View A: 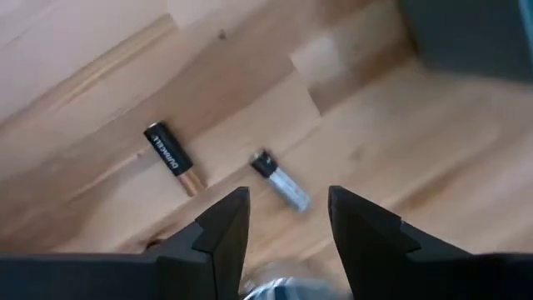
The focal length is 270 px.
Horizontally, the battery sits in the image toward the left.
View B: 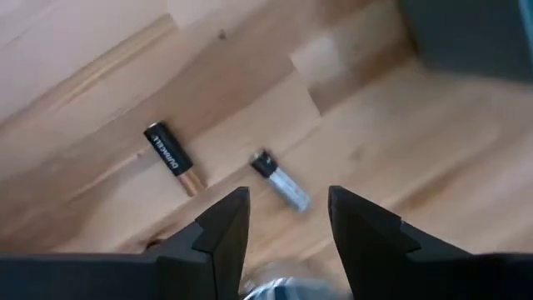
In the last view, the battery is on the left.
